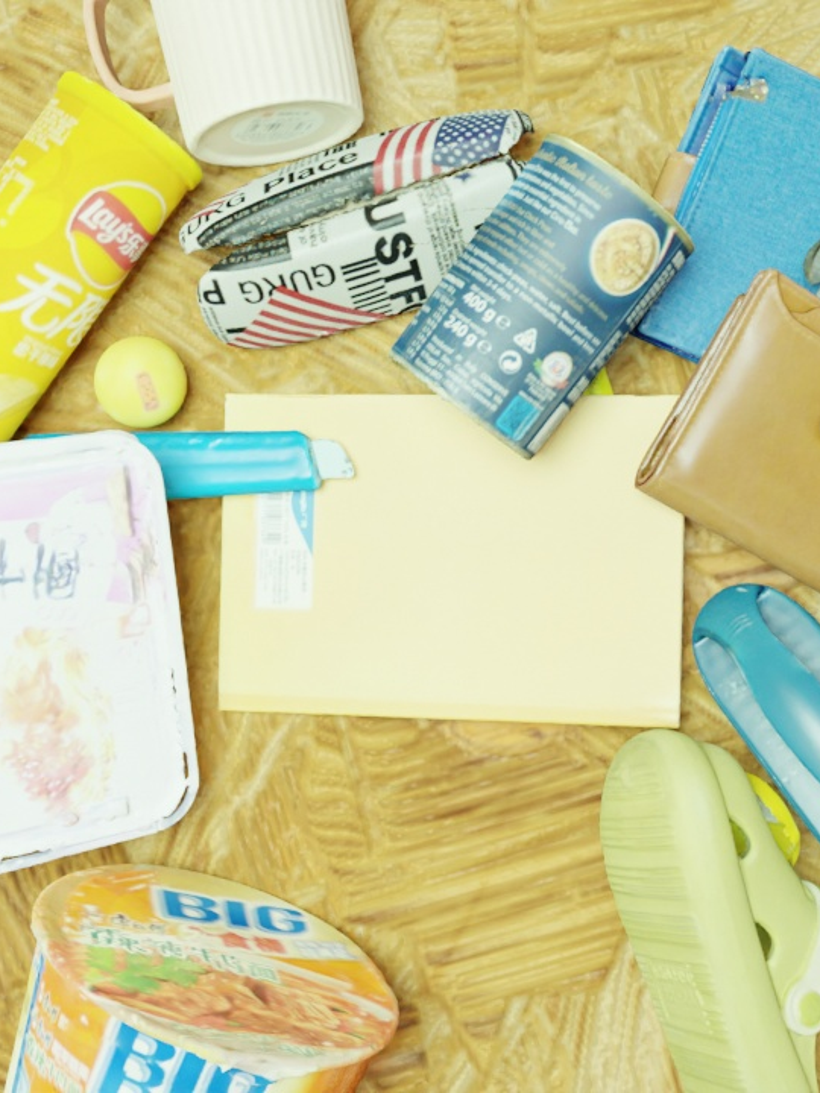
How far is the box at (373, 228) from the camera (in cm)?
61.2
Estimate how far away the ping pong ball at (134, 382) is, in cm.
61.8
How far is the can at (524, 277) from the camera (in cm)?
56.6
